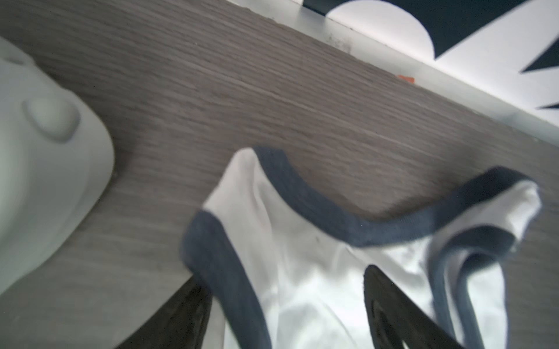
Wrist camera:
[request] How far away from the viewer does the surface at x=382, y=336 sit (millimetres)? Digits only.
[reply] 79
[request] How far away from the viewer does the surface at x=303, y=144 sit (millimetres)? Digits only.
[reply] 124
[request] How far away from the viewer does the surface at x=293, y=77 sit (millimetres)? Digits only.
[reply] 125
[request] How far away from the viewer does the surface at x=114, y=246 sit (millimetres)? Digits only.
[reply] 100
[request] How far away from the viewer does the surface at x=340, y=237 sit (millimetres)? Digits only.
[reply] 125
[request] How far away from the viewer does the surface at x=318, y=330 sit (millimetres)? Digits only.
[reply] 117
